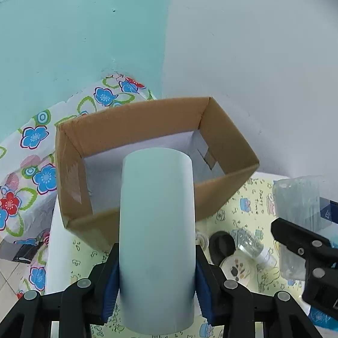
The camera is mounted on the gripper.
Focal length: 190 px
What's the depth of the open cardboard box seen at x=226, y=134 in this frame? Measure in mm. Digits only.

248

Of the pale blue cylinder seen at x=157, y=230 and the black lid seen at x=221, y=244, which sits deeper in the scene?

black lid

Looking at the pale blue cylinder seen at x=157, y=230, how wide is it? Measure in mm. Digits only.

43

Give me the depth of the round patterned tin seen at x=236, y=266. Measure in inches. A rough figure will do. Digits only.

11

